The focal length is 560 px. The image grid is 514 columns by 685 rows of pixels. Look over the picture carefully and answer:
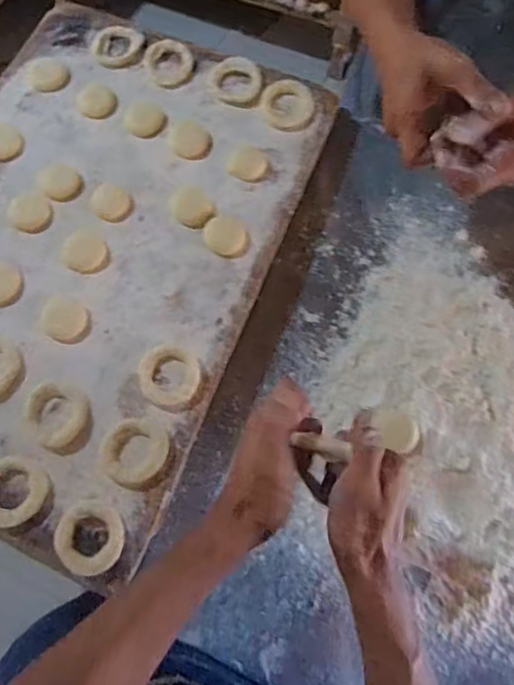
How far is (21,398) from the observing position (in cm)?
55.4

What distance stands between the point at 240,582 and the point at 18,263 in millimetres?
395

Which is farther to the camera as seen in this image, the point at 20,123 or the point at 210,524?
the point at 20,123

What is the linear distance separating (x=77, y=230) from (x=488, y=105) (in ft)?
1.40

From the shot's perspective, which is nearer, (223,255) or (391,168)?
(223,255)

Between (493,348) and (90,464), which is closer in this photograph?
(90,464)

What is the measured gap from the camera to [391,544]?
0.45 metres

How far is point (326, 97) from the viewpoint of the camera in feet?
2.26

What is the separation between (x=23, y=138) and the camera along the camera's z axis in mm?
632

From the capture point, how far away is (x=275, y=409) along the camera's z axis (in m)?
0.44

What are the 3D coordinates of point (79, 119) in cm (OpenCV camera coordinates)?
(-21.9, -27.6, 64.5)

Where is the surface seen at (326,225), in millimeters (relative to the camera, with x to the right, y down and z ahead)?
(82, -146, 688)

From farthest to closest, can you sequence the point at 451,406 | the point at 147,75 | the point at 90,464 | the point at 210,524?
the point at 147,75, the point at 451,406, the point at 90,464, the point at 210,524

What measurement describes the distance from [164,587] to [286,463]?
0.410 feet

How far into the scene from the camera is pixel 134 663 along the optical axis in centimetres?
41.9

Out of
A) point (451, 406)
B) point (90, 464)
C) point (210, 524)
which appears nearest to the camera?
point (210, 524)

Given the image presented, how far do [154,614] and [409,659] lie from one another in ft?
0.56

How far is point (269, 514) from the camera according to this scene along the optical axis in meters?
0.45

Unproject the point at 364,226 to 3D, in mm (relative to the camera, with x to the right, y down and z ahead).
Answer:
(126, -144, 687)

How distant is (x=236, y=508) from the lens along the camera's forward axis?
17.55 inches

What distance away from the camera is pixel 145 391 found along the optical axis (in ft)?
1.84

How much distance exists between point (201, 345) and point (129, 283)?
10.5 centimetres
